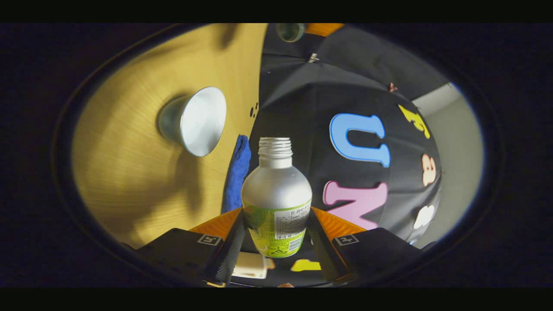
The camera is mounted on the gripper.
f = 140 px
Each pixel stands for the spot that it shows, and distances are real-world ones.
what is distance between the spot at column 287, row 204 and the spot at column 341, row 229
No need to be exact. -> approx. 5 centimetres
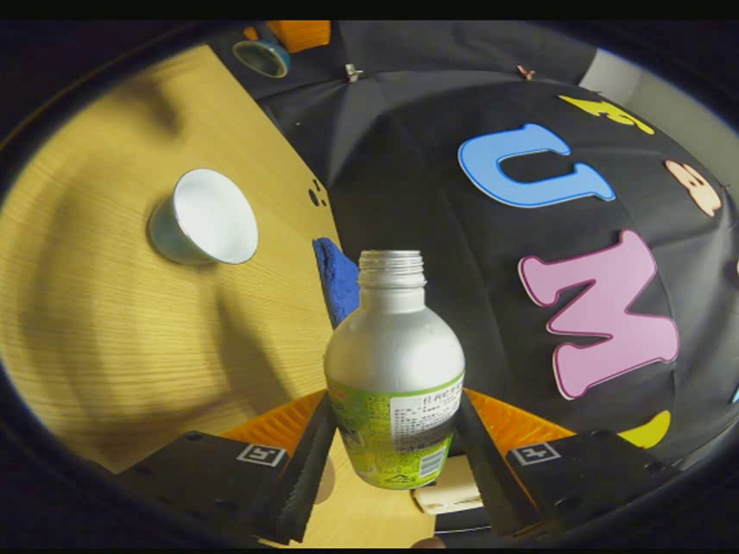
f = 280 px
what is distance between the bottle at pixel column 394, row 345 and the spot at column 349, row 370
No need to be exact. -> approx. 2 centimetres
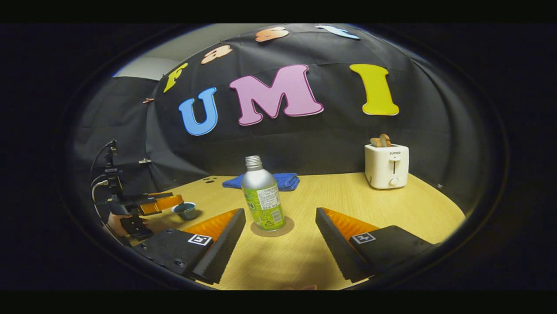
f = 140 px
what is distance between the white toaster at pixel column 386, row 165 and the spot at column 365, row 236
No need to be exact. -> approx. 33 centimetres
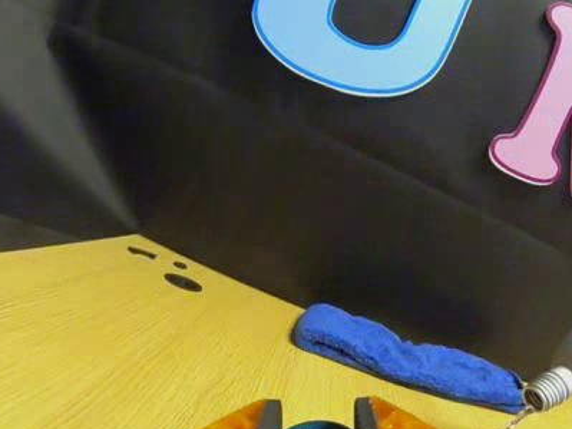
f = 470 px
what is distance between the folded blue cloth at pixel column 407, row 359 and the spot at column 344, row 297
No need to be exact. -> approx. 16 centimetres
